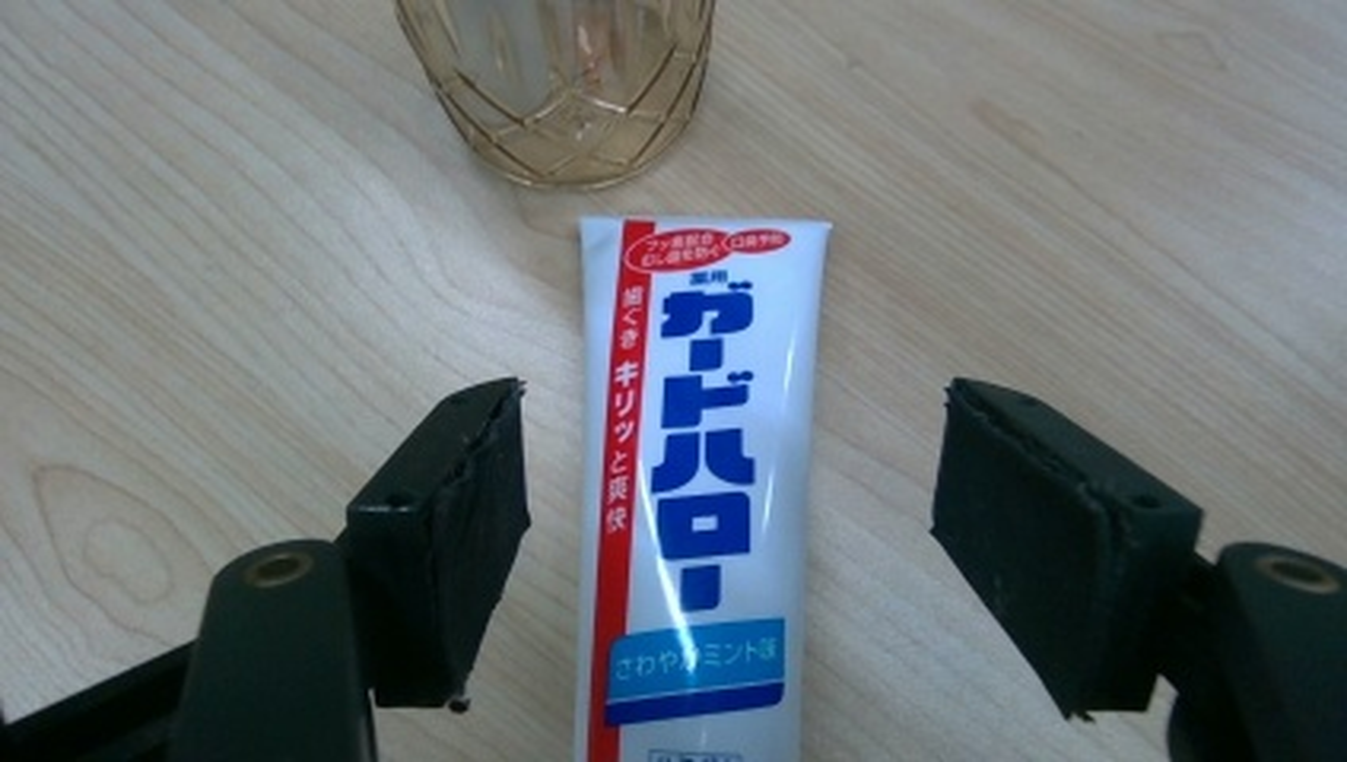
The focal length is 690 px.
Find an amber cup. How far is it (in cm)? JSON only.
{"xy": [557, 77], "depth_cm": 14.6}
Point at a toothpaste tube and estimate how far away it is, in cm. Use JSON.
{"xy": [700, 477], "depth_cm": 13.1}
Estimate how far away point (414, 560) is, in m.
0.068
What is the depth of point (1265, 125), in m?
0.190
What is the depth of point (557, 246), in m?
0.176
